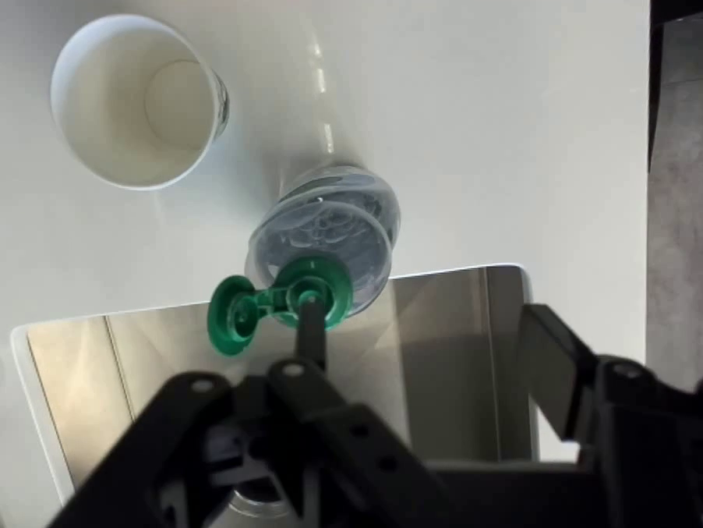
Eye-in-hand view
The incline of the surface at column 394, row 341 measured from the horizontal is 1 degree.
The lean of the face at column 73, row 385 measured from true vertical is 5 degrees.
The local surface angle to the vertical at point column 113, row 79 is 2 degrees.
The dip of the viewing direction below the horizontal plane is 75 degrees.
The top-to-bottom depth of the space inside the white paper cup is 10.9cm.
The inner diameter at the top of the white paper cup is 8.0cm.
